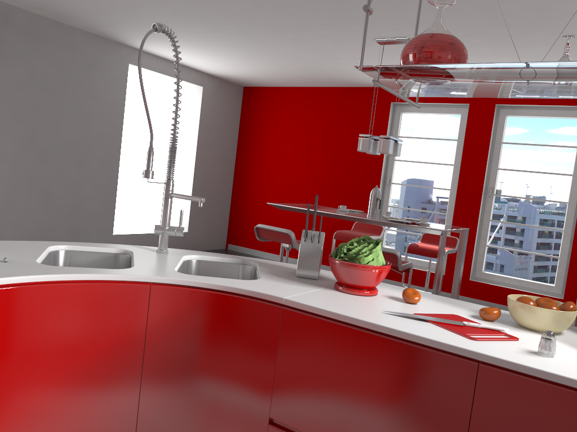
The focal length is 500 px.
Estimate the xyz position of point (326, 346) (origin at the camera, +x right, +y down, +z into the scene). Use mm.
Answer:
(114, 393, 1500)

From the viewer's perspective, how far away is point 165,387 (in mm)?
1704

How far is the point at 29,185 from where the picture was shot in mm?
5236

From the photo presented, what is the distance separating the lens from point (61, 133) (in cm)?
545

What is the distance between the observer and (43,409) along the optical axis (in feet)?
5.14

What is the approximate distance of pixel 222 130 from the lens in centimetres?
762

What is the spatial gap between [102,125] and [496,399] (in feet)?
18.2

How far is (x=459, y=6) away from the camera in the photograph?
352 centimetres

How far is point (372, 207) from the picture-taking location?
4541mm

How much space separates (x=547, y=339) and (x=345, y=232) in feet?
13.9

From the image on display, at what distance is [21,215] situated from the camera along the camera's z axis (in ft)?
17.1

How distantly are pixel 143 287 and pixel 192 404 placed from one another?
1.44 feet

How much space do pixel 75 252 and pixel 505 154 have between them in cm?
524

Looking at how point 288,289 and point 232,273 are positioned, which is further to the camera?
point 232,273

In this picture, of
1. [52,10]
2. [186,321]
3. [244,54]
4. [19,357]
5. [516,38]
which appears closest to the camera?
[19,357]

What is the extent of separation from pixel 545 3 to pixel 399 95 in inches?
89.8

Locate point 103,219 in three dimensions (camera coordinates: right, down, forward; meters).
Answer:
(-2.24, 0.04, 6.05)

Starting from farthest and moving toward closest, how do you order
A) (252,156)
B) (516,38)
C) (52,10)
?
(252,156), (52,10), (516,38)

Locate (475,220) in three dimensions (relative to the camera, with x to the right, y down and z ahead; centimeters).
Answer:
(223, 6, 597)

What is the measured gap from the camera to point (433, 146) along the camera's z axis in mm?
6368

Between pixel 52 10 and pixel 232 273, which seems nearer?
pixel 232 273

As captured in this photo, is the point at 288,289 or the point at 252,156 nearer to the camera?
the point at 288,289

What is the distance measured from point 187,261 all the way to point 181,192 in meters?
5.38
